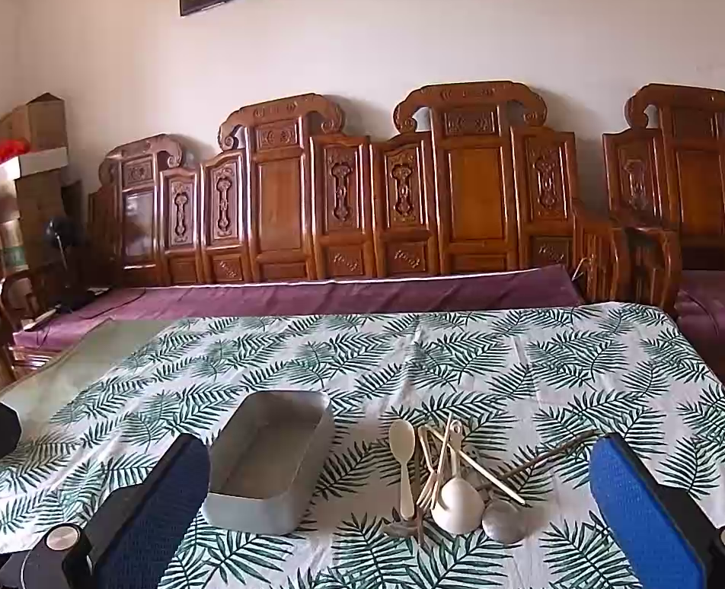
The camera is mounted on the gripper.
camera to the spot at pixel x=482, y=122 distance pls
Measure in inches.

57.3

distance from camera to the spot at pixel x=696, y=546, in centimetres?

6.1

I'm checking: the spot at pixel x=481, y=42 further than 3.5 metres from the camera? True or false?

False

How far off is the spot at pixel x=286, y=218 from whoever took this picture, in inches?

66.4

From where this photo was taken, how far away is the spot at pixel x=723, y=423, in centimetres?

46.1

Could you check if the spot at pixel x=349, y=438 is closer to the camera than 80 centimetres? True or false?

True

